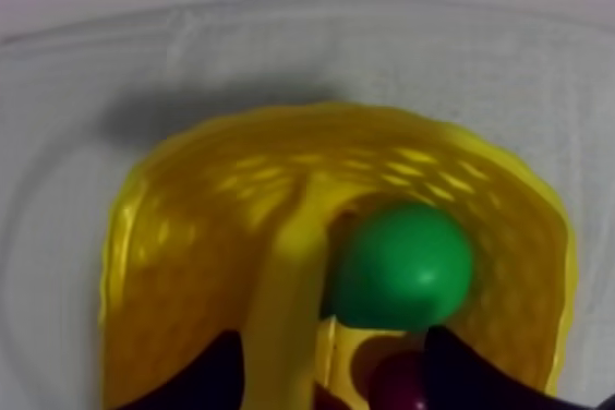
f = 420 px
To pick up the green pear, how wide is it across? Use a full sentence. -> The physical width of the green pear comes out to 7.2 cm.
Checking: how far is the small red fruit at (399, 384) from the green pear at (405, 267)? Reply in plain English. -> Straight-line distance, the small red fruit to the green pear: 7.0 cm.
